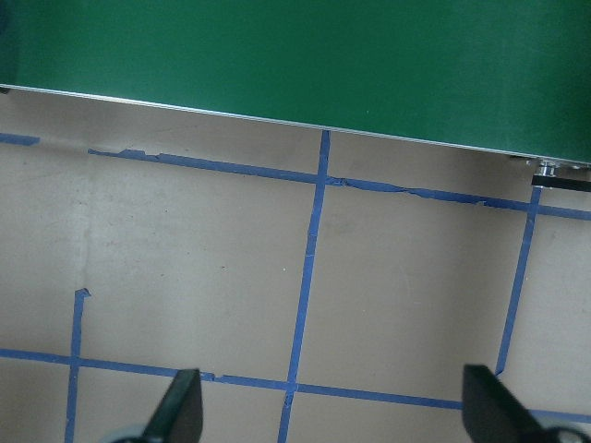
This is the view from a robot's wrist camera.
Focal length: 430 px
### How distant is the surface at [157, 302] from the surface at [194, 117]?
about 0.210 metres

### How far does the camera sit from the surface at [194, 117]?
about 0.457 metres

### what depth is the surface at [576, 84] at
about 0.391 metres

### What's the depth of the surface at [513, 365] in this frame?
about 0.501 metres

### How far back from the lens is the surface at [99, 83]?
about 0.381 metres

